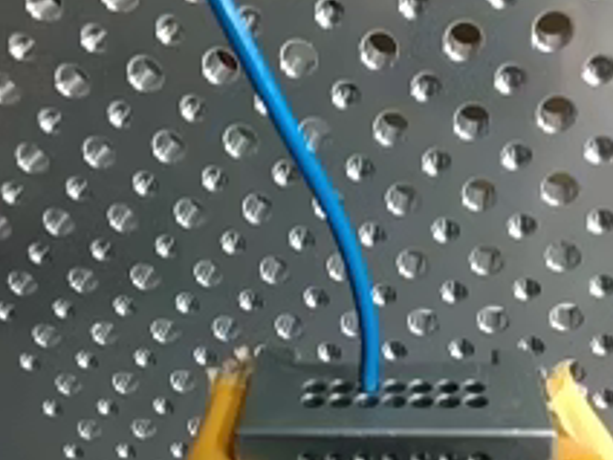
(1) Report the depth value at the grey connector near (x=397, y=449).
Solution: 11.0 cm
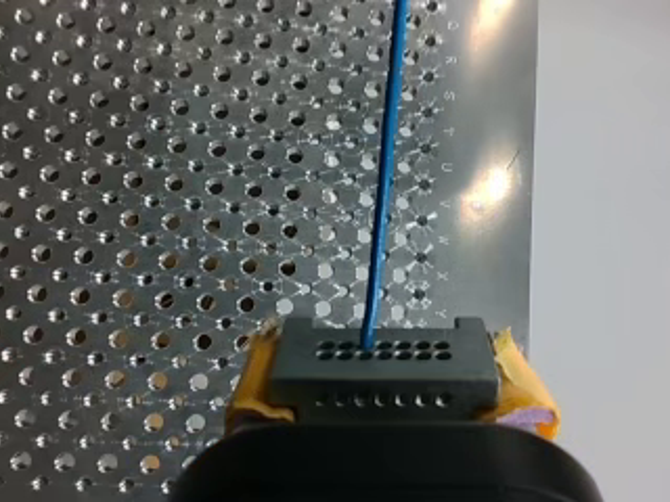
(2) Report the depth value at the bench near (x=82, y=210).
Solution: 32.6 cm
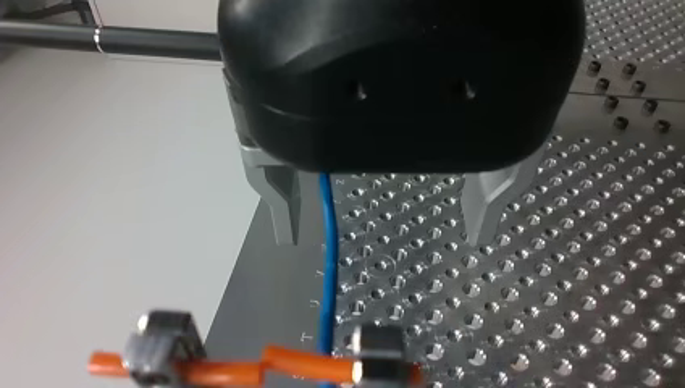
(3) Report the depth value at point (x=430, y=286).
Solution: 26.7 cm
